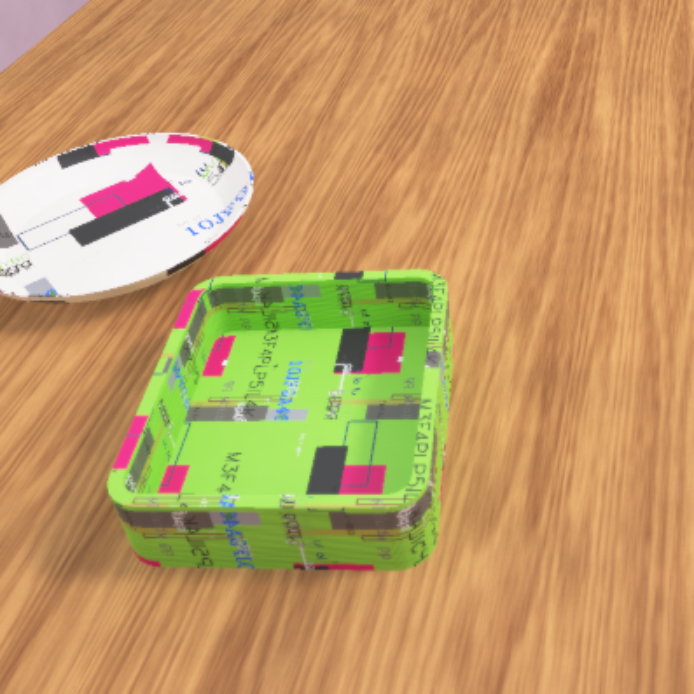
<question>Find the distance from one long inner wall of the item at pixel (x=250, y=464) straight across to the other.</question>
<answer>9.0 centimeters</answer>
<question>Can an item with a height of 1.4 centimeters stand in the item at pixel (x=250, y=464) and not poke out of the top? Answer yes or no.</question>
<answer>Yes</answer>
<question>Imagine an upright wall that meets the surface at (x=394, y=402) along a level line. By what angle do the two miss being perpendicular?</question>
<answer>0 deg</answer>
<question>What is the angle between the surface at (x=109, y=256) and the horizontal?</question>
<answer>0 deg</answer>
